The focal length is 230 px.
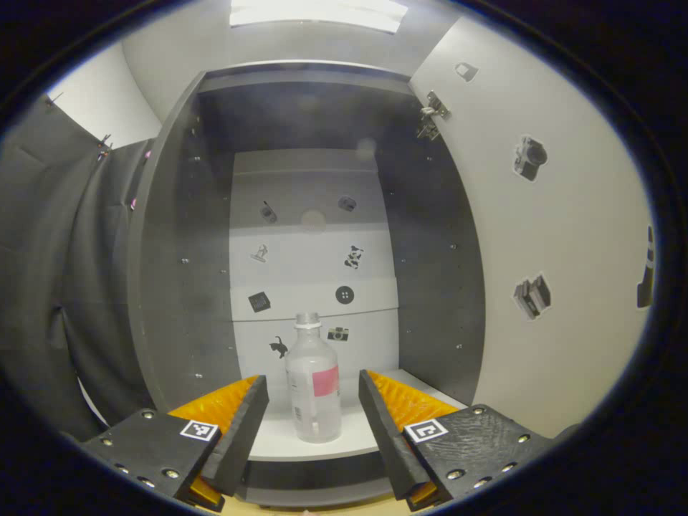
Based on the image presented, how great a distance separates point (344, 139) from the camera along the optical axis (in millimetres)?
512

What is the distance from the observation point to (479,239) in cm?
25.1

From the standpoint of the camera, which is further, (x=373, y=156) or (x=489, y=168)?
(x=373, y=156)

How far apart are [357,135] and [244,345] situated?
612 millimetres

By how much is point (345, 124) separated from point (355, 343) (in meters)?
0.55

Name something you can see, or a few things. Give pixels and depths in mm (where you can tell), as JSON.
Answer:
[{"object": "cabinet door", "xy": [543, 236]}, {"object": "bottle", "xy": [312, 379], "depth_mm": 219}, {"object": "open cabinet", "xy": [170, 236], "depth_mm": 203}]

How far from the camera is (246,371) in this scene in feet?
1.35

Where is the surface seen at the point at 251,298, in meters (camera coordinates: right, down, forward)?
(-0.195, 0.098, 0.449)

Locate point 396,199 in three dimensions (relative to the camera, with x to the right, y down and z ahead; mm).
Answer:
(121, -148, 494)

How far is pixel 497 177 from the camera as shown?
0.20m

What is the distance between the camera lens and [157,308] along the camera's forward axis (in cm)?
16.0

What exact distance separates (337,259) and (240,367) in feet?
1.17

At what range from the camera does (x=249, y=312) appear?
44.1 centimetres

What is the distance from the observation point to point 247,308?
442 millimetres

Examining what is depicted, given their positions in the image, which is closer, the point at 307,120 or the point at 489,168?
the point at 489,168

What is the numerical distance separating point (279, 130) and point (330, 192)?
216 mm

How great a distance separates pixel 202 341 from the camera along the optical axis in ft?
0.84

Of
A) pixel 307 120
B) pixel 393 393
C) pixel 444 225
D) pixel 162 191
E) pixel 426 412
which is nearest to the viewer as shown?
pixel 426 412
